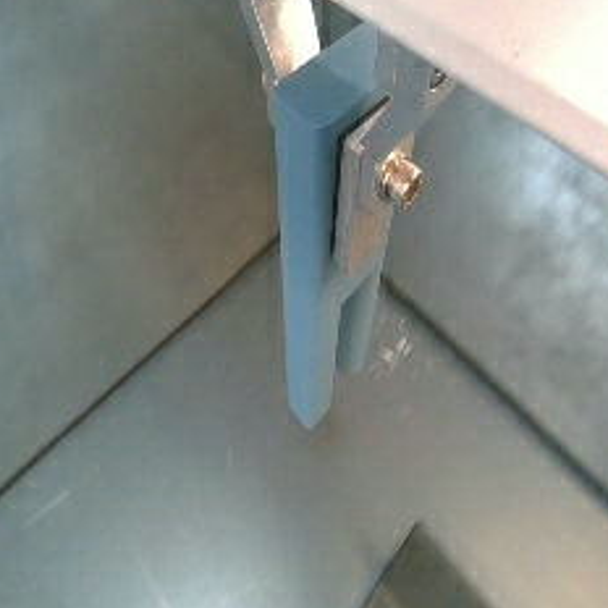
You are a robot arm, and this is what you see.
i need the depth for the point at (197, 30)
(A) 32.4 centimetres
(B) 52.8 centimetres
A
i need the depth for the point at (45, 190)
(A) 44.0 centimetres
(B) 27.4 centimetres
B
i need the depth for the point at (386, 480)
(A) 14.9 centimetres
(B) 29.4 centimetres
B
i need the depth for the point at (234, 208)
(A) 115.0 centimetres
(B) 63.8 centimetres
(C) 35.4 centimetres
C
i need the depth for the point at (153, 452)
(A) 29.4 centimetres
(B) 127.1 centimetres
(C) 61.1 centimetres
A
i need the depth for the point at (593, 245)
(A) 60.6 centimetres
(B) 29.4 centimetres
B
